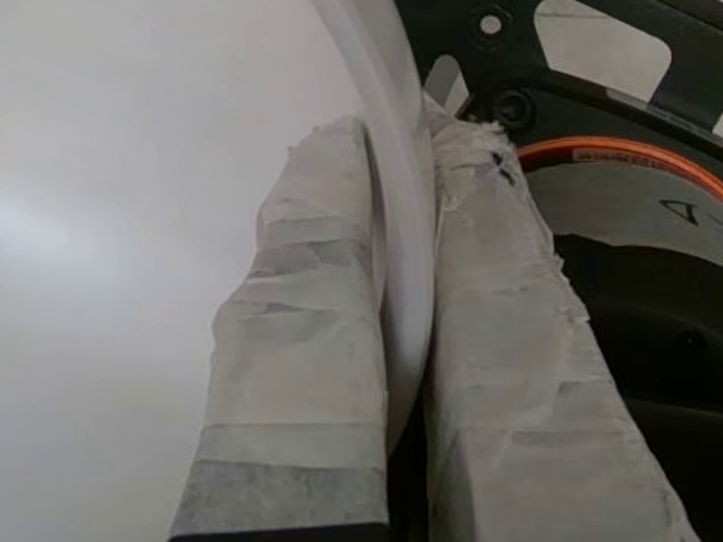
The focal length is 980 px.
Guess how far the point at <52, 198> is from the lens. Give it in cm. I'd estimate 19.1 centimetres.
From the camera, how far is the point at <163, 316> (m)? It's roughly 0.196 metres from the lens.
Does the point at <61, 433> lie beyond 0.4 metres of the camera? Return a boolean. False
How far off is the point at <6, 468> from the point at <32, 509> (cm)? That's roughly 1.0 centimetres.
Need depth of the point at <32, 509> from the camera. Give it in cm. Roughly 19.1 centimetres.
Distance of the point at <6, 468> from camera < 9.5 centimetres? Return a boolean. False
